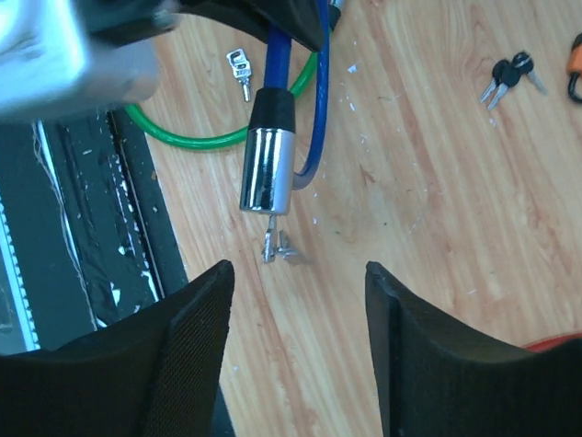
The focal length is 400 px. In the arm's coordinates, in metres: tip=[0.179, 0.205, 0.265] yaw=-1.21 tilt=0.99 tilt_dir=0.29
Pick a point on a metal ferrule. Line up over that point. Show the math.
Metal ferrule: at (269, 151)
Spot straight below the gripper: (285, 267)
Gap right in the image ≈ -0.013 m
Gap up in the image ≈ 0.055 m
Image right, in the arm's axes = (cos(yaw), sin(yaw)) = (cos(-1.21), sin(-1.21)) = (0.353, -0.936)
Image up, in the arm's axes = (-sin(yaw), cos(yaw)) = (0.936, 0.353)
Move = gap right × image right + gap up × image up = -0.013 × (0.353, -0.936) + 0.055 × (0.936, 0.353) = (0.047, 0.032) m
New position = tip + move = (0.179, 0.205) + (0.047, 0.032) = (0.226, 0.237) m
Length of the move = √(0.047² + 0.032²) = 0.057 m
Lined up before moving (within 0.02 m)? 0.057 ≥ 0.02, so no
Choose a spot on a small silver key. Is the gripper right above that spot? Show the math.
Small silver key: at (237, 57)
Spot straight below the gripper: (285, 267)
Gap right in the image ≈ -0.051 m
Gap up in the image ≈ 0.215 m
Image right, in the arm's axes = (cos(yaw), sin(yaw)) = (cos(-1.21), sin(-1.21)) = (0.353, -0.936)
Image up, in the arm's axes = (-sin(yaw), cos(yaw)) = (0.936, 0.353)
Move = gap right × image right + gap up × image up = -0.051 × (0.353, -0.936) + 0.215 × (0.936, 0.353) = (0.183, 0.124) m
New position = tip + move = (0.179, 0.205) + (0.183, 0.124) = (0.362, 0.329) m
Length of the move = √(0.183² + 0.124²) = 0.221 m
Lined up (within 0.02 m)? 0.221 ≥ 0.02, so no
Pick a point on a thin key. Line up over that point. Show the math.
Thin key: at (510, 75)
Spot straight below the gripper: (285, 267)
Gap right in the image ≈ 0.235 m
Gap up in the image ≈ 0.202 m
Image right, in the arm's axes = (cos(yaw), sin(yaw)) = (cos(-1.21), sin(-1.21)) = (0.353, -0.936)
Image up, in the arm's axes = (-sin(yaw), cos(yaw)) = (0.936, 0.353)
Move = gap right × image right + gap up × image up = 0.235 × (0.353, -0.936) + 0.202 × (0.936, 0.353) = (0.272, -0.149) m
New position = tip + move = (0.179, 0.205) + (0.272, -0.149) = (0.451, 0.056) m
Length of the move = √(0.272² + (-0.149)²) = 0.310 m
Lined up before moving (within 0.02 m)? 0.310 ≥ 0.02, so no
